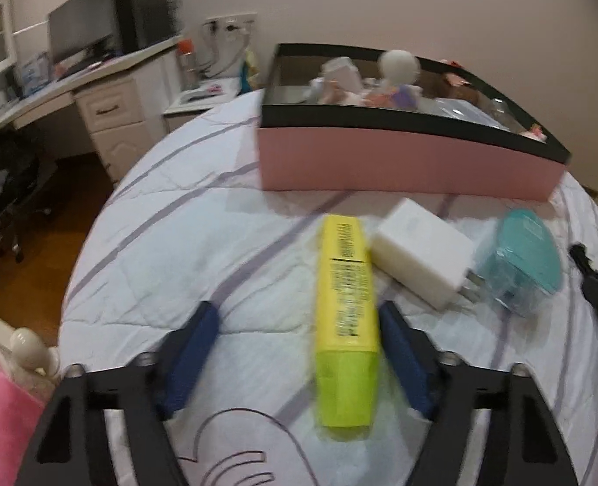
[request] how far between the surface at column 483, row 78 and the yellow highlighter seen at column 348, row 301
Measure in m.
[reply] 1.675 m
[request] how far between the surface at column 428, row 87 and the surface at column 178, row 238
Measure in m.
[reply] 0.373 m
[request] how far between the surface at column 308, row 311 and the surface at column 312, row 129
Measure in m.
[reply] 0.096 m
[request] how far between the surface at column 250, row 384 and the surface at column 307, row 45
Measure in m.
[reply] 0.358 m
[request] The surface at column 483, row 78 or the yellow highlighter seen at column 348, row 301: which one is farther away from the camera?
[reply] the surface at column 483, row 78
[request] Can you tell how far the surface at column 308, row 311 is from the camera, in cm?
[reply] 11.7 cm
